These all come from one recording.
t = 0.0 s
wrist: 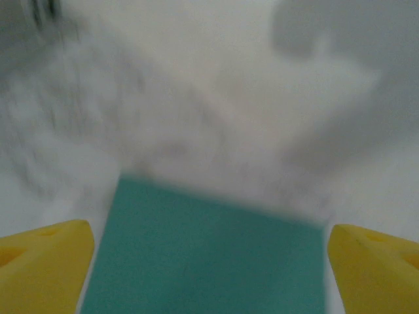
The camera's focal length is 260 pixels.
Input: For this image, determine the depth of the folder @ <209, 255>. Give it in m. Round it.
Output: About 0.31 m.
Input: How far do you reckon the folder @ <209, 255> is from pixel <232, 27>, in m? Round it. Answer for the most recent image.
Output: About 0.28 m.
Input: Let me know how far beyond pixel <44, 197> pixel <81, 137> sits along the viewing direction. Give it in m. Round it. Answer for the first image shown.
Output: About 0.04 m.
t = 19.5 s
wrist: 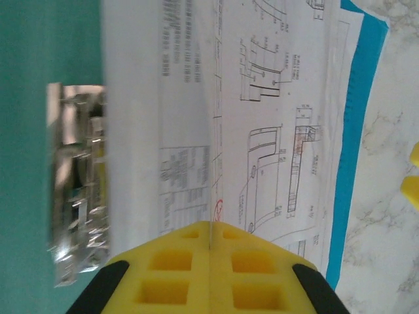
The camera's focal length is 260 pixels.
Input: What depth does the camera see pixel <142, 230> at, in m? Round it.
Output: About 0.15 m.
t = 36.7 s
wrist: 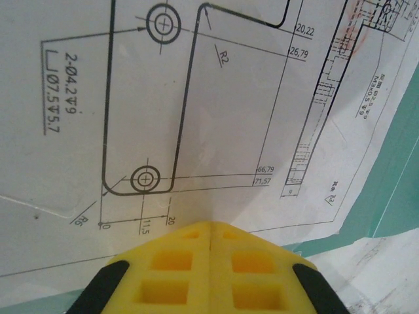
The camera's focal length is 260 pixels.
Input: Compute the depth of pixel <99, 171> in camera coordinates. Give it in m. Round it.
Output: About 0.07 m.
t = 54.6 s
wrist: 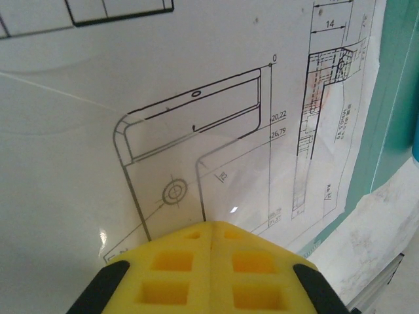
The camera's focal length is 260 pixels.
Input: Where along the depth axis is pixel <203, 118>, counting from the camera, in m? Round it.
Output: About 0.07 m.
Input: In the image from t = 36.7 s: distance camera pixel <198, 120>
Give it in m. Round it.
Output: About 0.07 m.
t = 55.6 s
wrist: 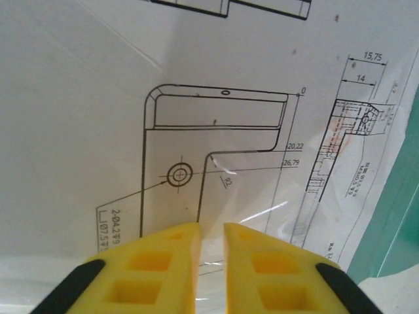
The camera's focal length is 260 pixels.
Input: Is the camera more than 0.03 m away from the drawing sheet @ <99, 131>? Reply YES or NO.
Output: YES.
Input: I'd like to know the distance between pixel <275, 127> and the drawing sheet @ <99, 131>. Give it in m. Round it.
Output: About 0.05 m.
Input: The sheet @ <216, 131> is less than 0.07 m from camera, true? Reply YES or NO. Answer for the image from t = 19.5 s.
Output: NO.
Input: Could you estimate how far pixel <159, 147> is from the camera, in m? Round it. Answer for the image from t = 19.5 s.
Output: About 0.15 m.
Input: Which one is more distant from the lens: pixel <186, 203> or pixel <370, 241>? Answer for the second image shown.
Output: Pixel <370, 241>.
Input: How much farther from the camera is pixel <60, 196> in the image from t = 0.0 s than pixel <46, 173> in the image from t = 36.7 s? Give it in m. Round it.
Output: 0.21 m.
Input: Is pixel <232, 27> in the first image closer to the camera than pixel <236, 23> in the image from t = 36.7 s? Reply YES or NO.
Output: NO.
